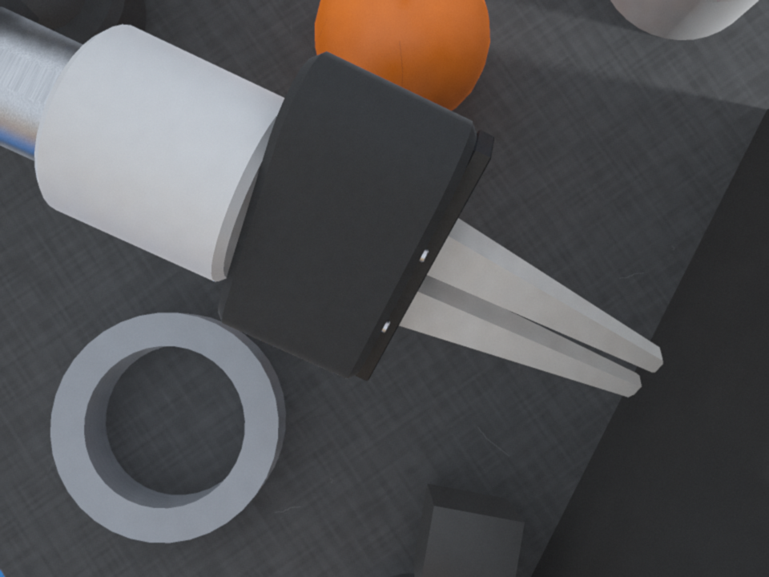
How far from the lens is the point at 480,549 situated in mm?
282

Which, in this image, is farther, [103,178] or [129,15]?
[129,15]

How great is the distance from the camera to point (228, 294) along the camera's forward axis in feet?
0.75

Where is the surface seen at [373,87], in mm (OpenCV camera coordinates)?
(-3, -62, 196)

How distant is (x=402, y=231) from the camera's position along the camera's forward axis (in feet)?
0.66

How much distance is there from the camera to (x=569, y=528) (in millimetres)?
308

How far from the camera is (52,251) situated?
1.083 feet

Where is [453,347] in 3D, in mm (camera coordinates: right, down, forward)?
(36, 30, 328)

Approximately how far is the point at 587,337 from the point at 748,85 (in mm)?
204

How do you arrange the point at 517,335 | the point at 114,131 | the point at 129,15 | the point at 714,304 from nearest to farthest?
the point at 114,131
the point at 517,335
the point at 714,304
the point at 129,15

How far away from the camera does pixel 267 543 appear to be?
12.66 inches

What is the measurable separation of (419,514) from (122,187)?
8.50 inches

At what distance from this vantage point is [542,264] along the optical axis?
1.087ft

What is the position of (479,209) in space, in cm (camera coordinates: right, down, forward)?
(5.0, -4.1, 33.3)

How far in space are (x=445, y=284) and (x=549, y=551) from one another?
0.534 feet

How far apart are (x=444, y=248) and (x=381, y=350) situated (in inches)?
2.07

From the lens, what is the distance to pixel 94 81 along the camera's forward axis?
194mm

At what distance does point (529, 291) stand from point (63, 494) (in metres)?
0.26

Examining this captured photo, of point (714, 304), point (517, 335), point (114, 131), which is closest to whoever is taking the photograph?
point (114, 131)

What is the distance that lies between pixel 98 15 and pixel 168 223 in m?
0.16

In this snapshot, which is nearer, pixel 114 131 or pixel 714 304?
pixel 114 131

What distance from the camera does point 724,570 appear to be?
19.2 cm
